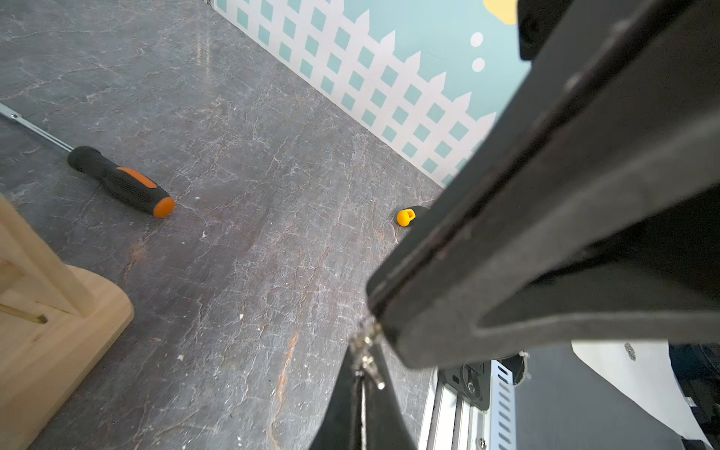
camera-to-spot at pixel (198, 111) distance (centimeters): 37
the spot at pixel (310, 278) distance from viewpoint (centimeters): 30
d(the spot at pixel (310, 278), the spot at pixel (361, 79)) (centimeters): 44
